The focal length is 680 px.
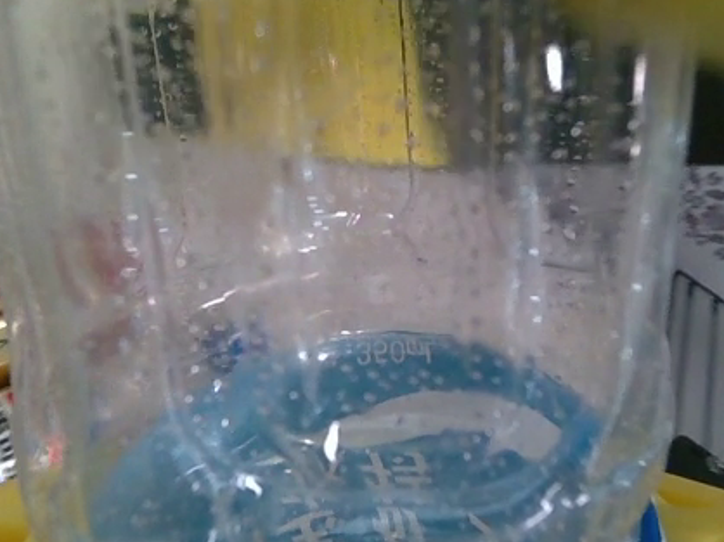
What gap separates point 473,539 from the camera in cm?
4.2

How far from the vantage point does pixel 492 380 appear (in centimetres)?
5.0

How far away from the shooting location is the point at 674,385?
0.57m

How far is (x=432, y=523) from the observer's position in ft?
0.14

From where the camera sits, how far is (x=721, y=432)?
1.821 ft

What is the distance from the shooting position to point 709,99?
104 millimetres

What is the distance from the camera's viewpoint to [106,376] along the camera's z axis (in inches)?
2.00

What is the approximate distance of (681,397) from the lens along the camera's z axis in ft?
1.84
